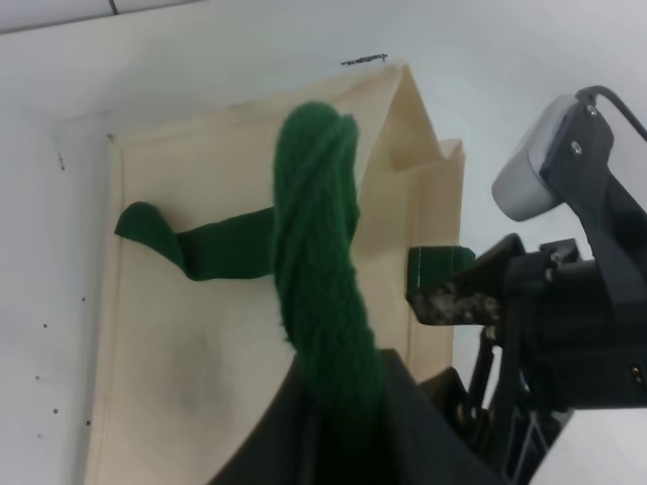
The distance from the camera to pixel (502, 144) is 489 mm.
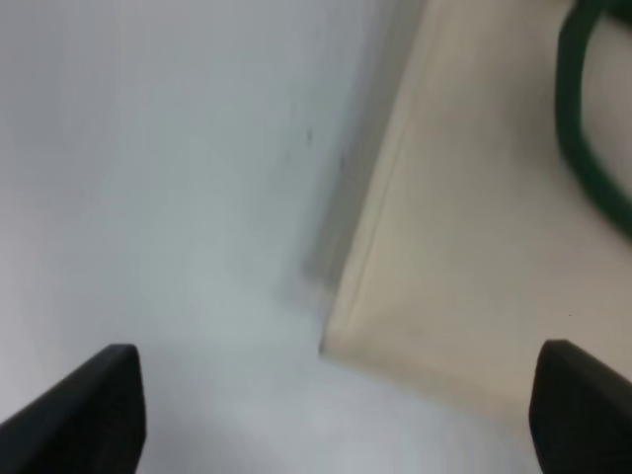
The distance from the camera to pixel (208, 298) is 388 mm.
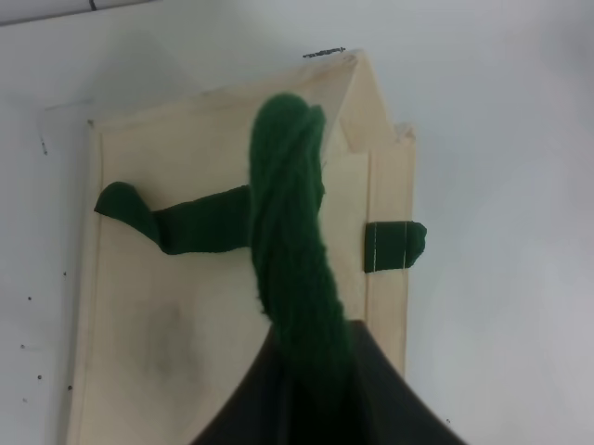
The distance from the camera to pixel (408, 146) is 478 mm.
